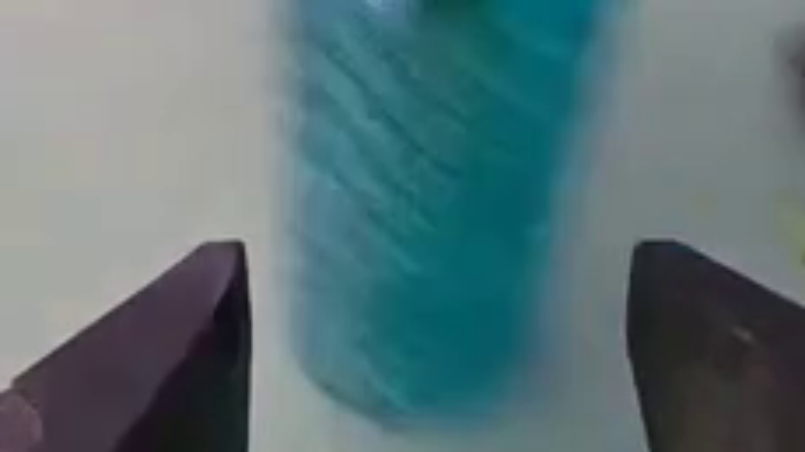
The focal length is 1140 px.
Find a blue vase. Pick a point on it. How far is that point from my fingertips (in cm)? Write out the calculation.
Where the fingertips would meet: at (442, 300), depth ≈ 11.0 cm
Blue vase: at (439, 71), depth ≈ 17.0 cm
Forward = object depth - fingertip depth = 17.0 - 11.0 = 6.0 cm
Right of the fingertips ≈ 0.5 cm
Down from the fingertips ≈ -2.4 cm
Total distance = √(forward² + right² + down²) = √(6.0² + 0.5² + (-2.4)²) = 6.5 cm
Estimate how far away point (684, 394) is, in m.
0.09
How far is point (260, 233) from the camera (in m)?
0.27
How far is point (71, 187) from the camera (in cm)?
28.1
